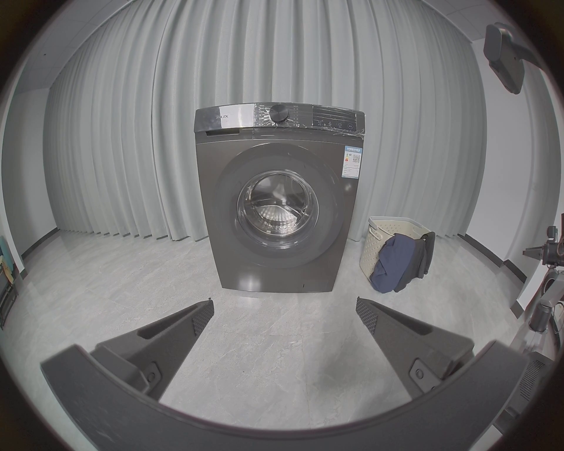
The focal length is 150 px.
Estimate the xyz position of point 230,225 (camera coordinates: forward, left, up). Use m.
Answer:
(0.566, 0.194, -0.002)

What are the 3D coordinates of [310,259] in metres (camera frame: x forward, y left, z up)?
(0.605, -0.117, -0.137)

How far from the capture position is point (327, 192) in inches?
19.55

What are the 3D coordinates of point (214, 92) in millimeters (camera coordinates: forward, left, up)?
(784, 457, 915)

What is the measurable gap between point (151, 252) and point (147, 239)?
0.28 meters

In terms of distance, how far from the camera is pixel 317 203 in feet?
1.74

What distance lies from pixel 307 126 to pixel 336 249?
49.2cm

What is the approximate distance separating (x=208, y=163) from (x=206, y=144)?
6.6 cm

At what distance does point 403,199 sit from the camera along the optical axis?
1.08 metres

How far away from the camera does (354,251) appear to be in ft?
3.71

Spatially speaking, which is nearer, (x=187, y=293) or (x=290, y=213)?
(x=290, y=213)

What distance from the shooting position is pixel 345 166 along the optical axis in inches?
19.22

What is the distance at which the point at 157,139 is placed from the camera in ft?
2.69

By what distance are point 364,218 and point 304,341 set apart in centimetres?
99.4

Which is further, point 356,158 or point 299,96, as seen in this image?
point 299,96

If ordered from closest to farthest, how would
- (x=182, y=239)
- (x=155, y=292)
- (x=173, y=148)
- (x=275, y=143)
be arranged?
(x=275, y=143) → (x=155, y=292) → (x=173, y=148) → (x=182, y=239)

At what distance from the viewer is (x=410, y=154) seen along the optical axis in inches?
36.45

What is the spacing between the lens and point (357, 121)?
0.42 metres

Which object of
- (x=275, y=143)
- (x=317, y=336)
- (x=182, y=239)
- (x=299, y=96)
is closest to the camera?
(x=275, y=143)

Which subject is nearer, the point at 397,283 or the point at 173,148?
the point at 397,283

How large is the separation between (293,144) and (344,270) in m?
0.82

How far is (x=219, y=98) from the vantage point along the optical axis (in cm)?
78.8

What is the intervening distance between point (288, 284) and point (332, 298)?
0.26m
